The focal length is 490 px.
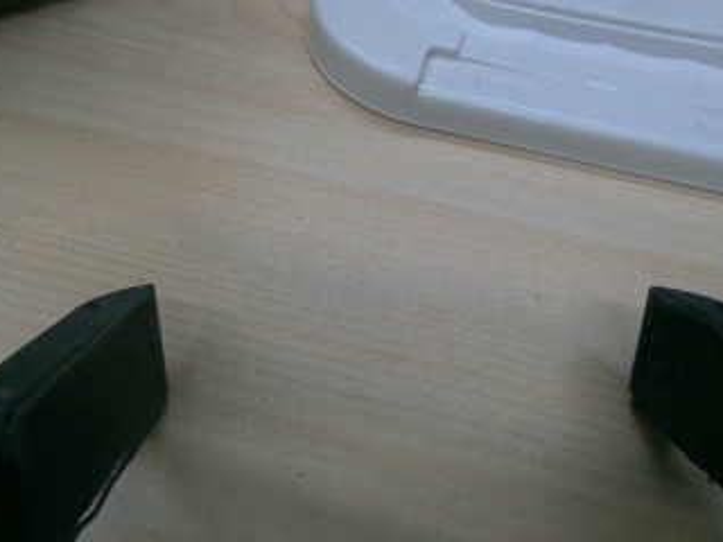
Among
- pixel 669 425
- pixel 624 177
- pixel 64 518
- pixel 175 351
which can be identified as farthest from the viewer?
pixel 624 177

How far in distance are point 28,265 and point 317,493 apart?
0.266 feet

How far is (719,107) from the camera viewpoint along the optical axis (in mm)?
121

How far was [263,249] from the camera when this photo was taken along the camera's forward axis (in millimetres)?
112

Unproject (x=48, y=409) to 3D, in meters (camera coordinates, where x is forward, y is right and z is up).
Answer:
(0.053, -0.035, -0.015)

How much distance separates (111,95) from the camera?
133 mm

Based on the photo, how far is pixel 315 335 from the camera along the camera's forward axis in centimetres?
10.2

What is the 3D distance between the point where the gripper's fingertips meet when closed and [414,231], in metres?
0.017

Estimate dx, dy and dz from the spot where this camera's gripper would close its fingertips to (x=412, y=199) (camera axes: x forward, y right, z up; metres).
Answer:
(0.006, 0.005, 0.024)

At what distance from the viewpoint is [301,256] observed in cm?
11.1

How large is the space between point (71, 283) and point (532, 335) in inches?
3.95

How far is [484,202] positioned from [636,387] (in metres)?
0.051

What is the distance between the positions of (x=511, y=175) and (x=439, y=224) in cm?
2.4

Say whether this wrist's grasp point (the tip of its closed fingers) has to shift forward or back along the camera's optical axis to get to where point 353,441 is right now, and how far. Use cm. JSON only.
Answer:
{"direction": "back", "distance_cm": 2.0}

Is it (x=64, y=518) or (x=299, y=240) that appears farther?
(x=299, y=240)

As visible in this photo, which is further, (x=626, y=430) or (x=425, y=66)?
(x=425, y=66)

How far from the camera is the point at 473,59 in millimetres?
126

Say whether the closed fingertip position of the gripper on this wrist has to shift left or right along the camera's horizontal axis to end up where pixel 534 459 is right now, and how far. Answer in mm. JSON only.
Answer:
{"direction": "right", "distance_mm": 25}

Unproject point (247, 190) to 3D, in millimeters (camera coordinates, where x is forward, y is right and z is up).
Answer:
(119, -28, 20)

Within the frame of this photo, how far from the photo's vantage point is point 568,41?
0.438ft

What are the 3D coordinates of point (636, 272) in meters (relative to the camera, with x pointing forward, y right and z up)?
(0.111, 0.062, 0.000)

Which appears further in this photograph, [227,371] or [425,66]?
[425,66]

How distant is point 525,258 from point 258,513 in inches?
3.00

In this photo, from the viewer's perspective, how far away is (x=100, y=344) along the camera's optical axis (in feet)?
0.205

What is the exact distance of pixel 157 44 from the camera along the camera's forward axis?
143 mm

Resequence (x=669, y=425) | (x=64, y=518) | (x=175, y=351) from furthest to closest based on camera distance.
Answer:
(x=175, y=351)
(x=669, y=425)
(x=64, y=518)

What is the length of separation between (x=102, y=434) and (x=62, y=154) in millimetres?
90
